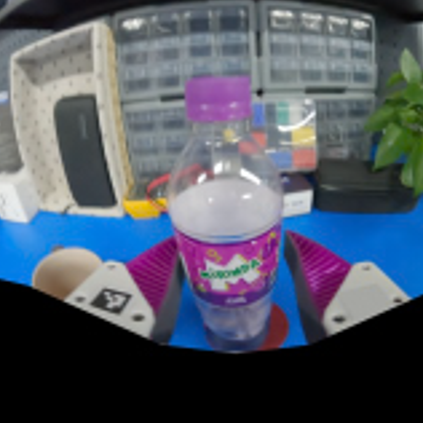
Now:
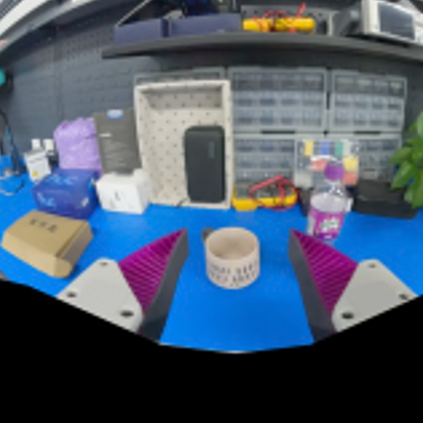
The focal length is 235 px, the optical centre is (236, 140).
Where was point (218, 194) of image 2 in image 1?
[105, 194]
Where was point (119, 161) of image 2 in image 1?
[8, 157]
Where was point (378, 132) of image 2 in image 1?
[342, 89]
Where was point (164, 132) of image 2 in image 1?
[46, 114]
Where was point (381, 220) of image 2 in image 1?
[363, 220]
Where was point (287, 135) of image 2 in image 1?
hidden
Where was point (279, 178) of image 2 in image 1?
hidden
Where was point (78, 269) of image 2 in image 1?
out of view
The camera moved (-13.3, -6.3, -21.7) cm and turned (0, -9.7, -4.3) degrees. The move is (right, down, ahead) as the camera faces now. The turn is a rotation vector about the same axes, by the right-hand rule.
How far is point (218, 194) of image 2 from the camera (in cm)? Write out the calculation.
Match in image 1: (105, 194)
Lens distortion: too large to triangulate
Depth ≈ 63.2 cm
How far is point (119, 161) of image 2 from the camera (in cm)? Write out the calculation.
Match in image 1: (8, 157)
Lens distortion: too large to triangulate
Depth ≈ 65.6 cm
